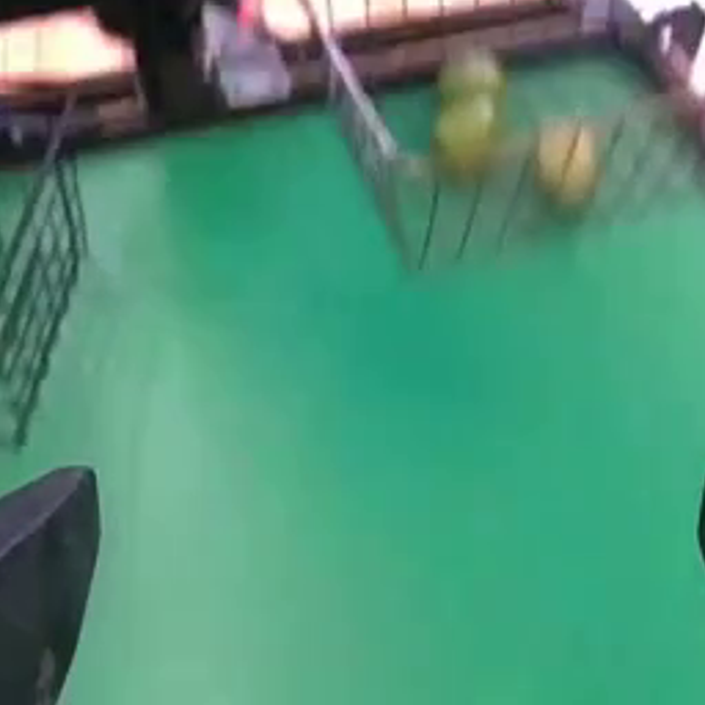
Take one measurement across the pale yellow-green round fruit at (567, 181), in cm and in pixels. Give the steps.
Actual size ≈ 6.7 cm
Endpoints: (567, 122), (567, 216)
Size in pixels = 216 - 122 = 94 px
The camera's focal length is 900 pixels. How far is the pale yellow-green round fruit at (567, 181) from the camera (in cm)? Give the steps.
Distance = focal length · actual size / size in pixels = 900 · 6.7 / 94 = 64.1 cm
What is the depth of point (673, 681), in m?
0.452
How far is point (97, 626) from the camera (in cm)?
48.2
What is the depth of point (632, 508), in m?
0.510
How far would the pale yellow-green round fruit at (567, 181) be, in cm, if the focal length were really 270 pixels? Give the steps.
Distance = focal length · actual size / size in pixels = 270 · 6.7 / 94 = 19.2 cm
